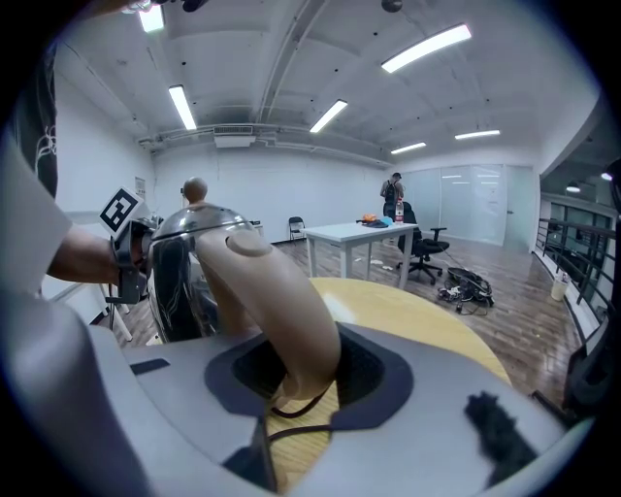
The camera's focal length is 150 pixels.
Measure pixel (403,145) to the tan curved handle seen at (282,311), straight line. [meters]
7.136 meters.
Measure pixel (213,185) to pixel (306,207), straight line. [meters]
2.713 meters.
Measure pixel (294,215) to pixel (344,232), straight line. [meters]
3.620 meters.
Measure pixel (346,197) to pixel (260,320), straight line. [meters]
5.377 meters.
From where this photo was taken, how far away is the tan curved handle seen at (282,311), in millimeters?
71 millimeters.
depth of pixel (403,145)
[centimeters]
456.5 centimeters.
